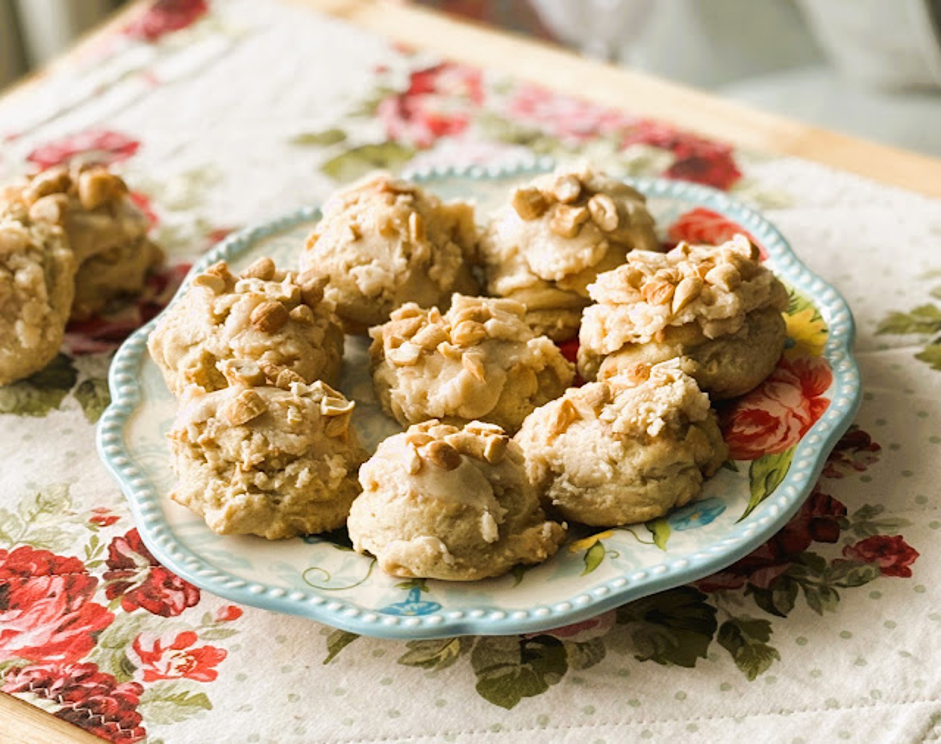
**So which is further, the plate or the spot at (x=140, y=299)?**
The spot at (x=140, y=299)

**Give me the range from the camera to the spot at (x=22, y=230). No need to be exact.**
Around 66 centimetres

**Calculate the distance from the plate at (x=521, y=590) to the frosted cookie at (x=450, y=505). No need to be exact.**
Around 3 centimetres

